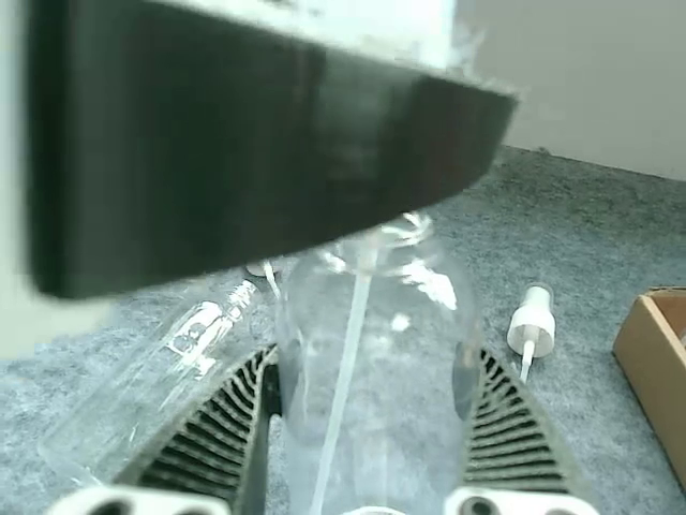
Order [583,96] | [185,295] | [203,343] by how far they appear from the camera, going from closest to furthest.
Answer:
[203,343], [185,295], [583,96]

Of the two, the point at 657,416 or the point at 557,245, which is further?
the point at 557,245

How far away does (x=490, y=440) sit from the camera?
0.085 m

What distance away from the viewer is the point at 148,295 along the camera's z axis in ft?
0.922

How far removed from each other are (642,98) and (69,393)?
17.08 inches

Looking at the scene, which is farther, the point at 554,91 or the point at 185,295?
the point at 554,91

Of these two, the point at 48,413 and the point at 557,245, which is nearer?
the point at 48,413

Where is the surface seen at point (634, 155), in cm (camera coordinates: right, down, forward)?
(23.4, -8.7, 40.7)

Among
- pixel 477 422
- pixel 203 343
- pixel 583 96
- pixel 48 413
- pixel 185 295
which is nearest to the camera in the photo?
pixel 477 422

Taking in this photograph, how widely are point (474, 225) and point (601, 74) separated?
0.166 metres

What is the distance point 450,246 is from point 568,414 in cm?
13.1

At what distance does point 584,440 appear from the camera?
22.3cm

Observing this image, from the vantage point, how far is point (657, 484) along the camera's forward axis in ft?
0.683

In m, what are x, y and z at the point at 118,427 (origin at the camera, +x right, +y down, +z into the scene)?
(-0.106, 0.076, 0.218)

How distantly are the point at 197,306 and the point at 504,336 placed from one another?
0.174 metres

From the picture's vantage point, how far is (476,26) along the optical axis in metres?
0.392

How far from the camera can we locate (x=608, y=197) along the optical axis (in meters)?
0.379

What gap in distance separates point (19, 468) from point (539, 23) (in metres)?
0.427

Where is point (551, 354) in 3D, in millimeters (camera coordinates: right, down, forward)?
(105, 52, 260)

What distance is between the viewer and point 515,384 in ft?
0.312

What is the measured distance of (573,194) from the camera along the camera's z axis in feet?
1.250

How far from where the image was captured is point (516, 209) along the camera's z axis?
36.2cm

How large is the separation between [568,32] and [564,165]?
10.4cm
